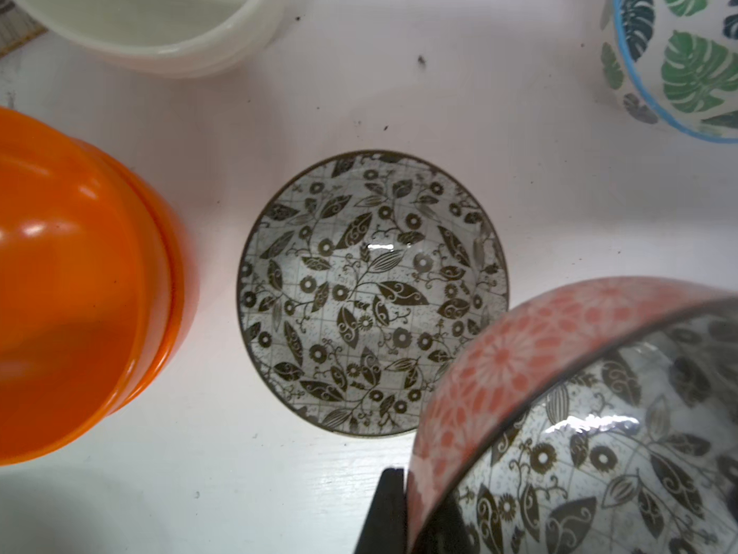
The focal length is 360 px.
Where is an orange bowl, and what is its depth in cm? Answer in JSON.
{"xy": [49, 288], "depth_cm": 16.3}
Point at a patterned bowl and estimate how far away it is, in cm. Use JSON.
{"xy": [372, 277], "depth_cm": 19.4}
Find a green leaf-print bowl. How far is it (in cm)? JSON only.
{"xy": [720, 46], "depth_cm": 20.9}
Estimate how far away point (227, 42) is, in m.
0.140
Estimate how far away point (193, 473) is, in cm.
20.5
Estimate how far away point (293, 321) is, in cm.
17.3
